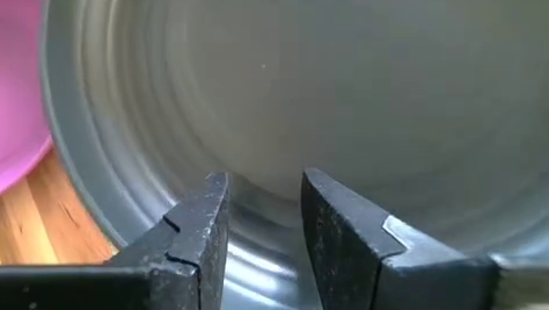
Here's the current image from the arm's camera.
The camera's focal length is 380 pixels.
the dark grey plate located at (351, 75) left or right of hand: right
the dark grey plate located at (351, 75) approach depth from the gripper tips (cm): 2.8
